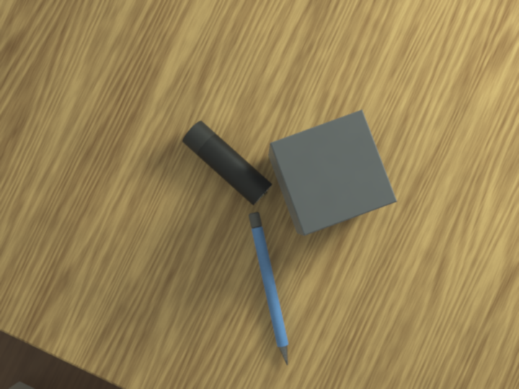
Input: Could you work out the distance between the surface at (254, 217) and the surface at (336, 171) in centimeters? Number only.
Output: 8
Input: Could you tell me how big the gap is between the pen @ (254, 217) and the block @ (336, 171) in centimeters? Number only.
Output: 2
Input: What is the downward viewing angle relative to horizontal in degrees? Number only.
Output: 87
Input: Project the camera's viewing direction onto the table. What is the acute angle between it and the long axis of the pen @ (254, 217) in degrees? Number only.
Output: 13
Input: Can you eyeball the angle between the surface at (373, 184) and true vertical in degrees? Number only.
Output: 90
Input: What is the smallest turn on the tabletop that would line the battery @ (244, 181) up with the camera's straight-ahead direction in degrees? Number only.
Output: 48
